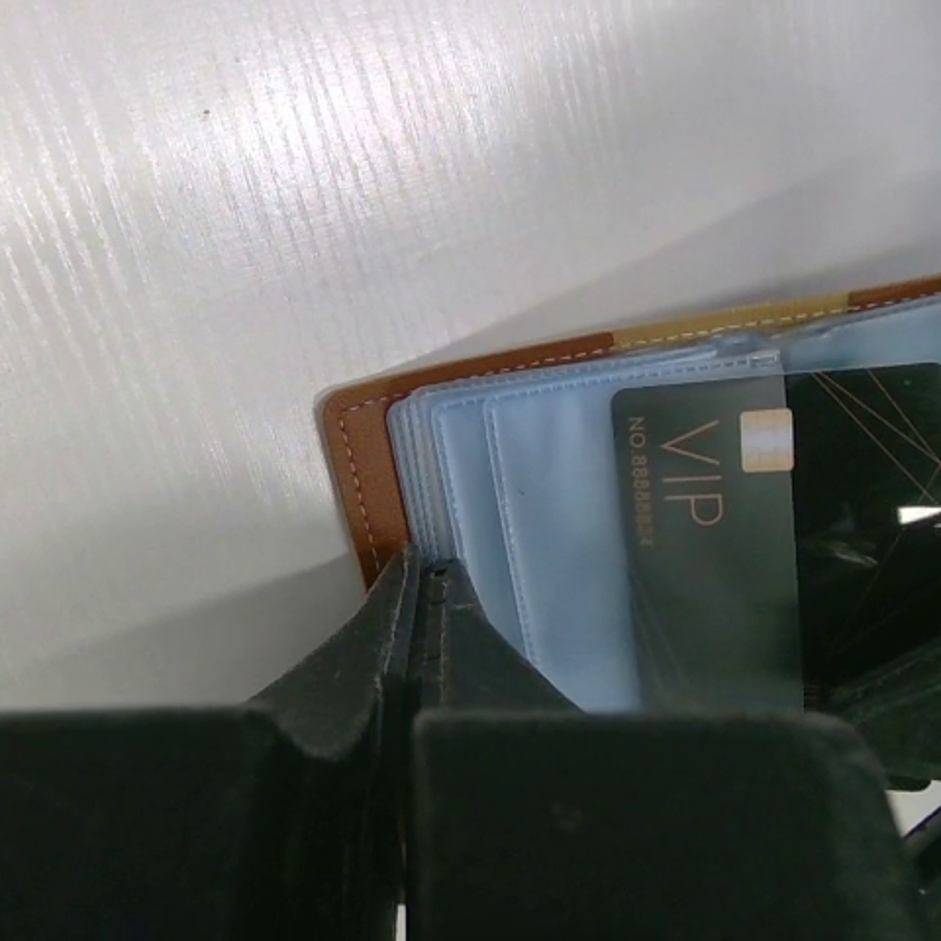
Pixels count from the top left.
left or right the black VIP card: right
